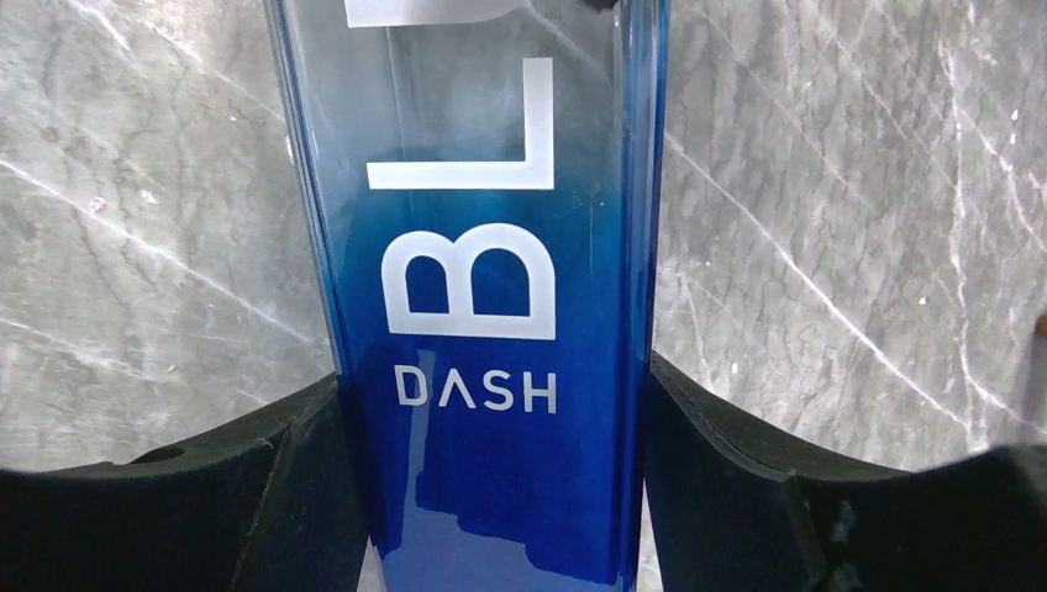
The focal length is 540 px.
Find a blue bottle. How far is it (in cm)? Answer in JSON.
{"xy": [474, 105], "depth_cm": 8.0}
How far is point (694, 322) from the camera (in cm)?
21.3
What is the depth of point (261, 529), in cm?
7.5
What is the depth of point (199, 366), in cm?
16.0
